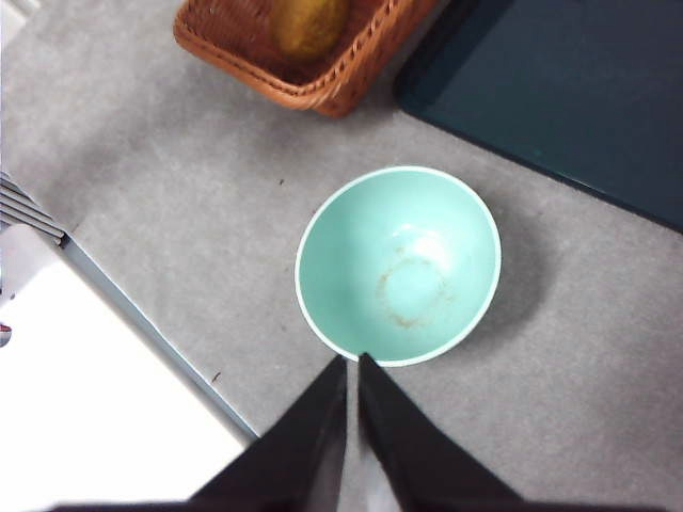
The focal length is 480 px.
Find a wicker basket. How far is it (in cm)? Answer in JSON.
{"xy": [224, 32], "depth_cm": 43.7}
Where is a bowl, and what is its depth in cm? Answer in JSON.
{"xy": [397, 272], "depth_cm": 32.7}
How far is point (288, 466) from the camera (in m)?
0.074
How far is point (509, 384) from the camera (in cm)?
28.2
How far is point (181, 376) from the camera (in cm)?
36.2
